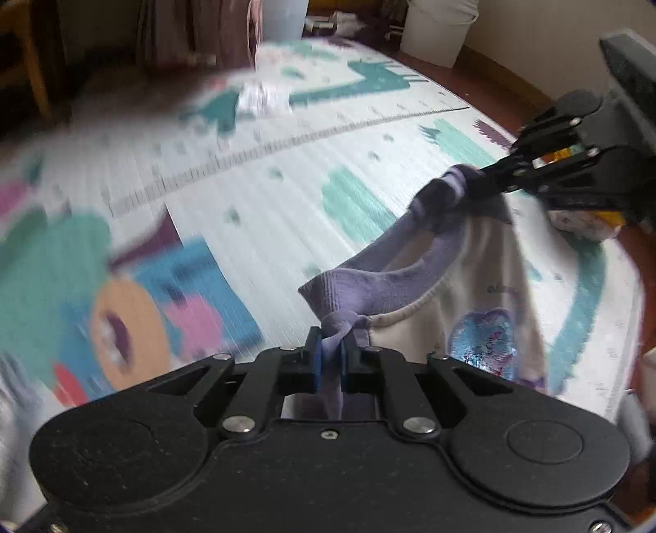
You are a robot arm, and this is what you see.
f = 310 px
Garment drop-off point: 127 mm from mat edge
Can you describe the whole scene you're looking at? A black gripper in the foreground and another black robotic gripper at the right are holding a small cream and lavender garment between them. Below is a pale mat with cartoon animal prints and a ruler-like line. Pale containers and other household items sit in the blurry background.
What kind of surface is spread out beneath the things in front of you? It is a pale play mat printed with colourful cartoon animals, laid over a reddish-brown floor.
Say the depth of the point seen at column 438, row 29. It's 0.989 meters away.
How far is it from the point seen at column 438, row 29 over to the spot at pixel column 166, row 42? 1.128 meters
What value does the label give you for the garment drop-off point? 127 mm from the mat edge
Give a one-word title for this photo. Handling
Checking: how far is the spot at pixel column 346, row 160 from my camera right now? Roughly 0.542 meters.
